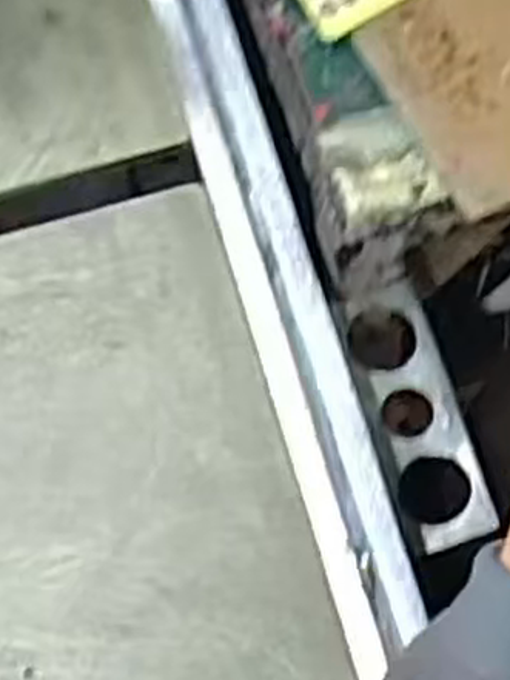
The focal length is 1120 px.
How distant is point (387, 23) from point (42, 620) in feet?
1.155

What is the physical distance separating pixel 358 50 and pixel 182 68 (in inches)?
3.95

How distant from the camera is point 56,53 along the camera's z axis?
649 millimetres

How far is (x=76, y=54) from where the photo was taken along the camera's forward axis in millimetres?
646

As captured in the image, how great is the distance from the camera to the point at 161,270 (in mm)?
590

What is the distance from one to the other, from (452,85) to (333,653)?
297mm

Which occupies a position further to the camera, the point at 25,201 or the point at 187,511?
the point at 25,201

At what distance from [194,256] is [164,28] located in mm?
142

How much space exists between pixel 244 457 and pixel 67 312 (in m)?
0.118

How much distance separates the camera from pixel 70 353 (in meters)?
0.579

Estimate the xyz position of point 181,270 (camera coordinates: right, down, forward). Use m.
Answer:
(-0.037, -0.036, 0.590)

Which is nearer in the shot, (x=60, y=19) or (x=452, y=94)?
(x=452, y=94)

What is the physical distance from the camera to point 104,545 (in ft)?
1.786

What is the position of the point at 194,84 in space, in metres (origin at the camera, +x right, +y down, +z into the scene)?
(-0.032, -0.140, 0.622)

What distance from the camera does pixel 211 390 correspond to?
0.570m

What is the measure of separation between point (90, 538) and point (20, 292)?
0.133 metres

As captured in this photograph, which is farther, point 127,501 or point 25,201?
point 25,201

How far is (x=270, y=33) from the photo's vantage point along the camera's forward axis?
622 mm

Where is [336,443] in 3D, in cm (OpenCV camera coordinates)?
(4.1, 5.1, 55.4)

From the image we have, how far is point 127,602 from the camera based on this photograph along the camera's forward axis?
0.536m

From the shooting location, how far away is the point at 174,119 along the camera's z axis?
62.1cm
